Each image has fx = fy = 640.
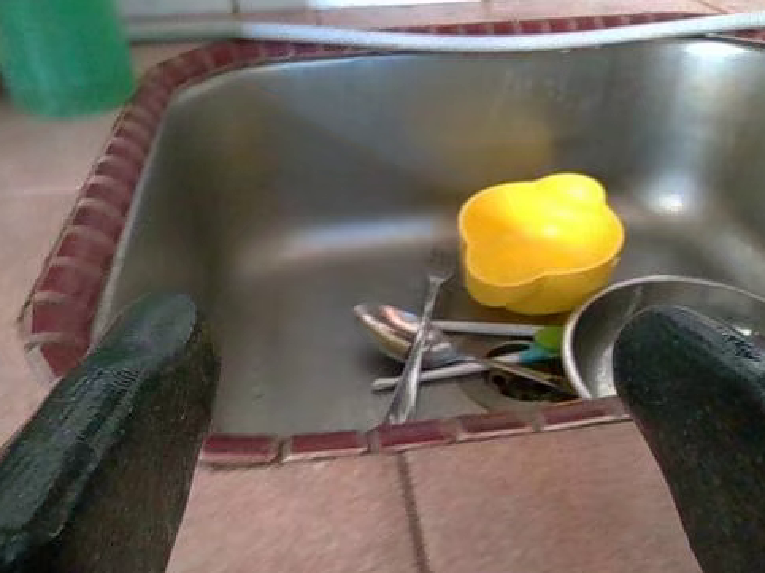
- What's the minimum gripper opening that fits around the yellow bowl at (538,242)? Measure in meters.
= 0.105
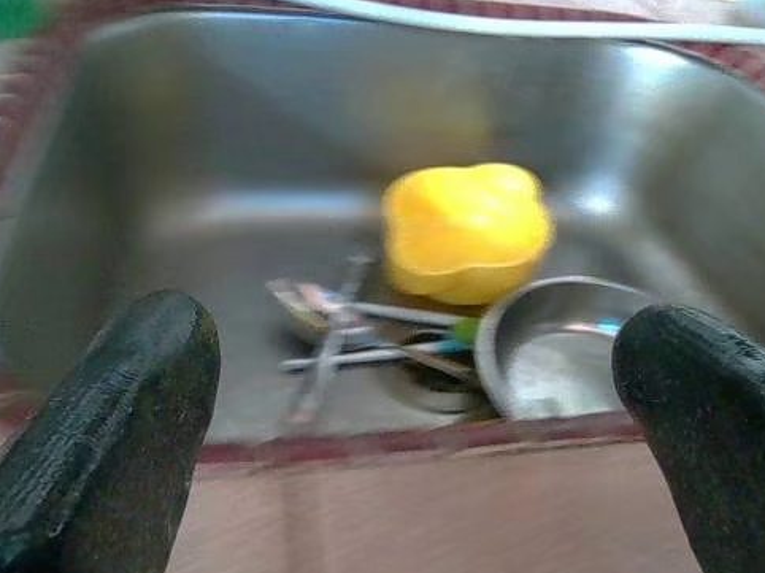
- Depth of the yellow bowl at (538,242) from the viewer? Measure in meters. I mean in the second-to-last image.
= 0.422
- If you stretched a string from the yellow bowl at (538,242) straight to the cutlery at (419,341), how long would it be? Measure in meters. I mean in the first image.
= 0.107
